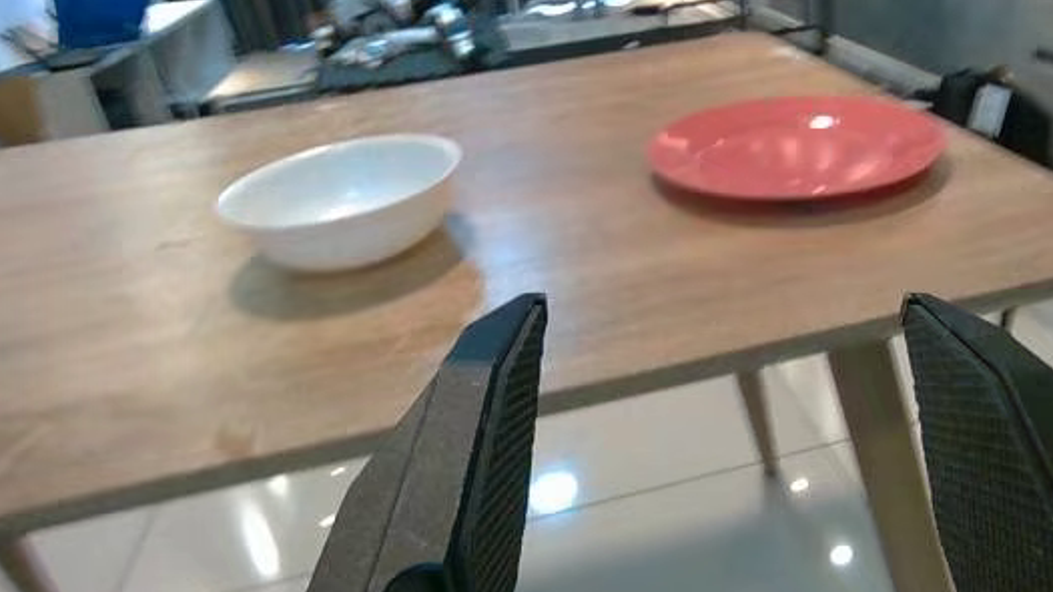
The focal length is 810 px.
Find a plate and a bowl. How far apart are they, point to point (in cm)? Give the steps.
Plate: at (797, 149), depth ≈ 57.3 cm
Bowl: at (339, 197), depth ≈ 54.3 cm
Offset across the image ≈ 31.5 cm
Depth offset = 57.3 - 54.3 = 3.0 cm
Total distance = sqrt(offset across the image^2 + depth offset^2) = sqrt(31.5^2 + 3.0^2) = 31.6 cm
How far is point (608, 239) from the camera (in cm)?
48.3
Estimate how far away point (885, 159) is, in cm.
52.7
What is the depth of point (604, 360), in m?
0.37
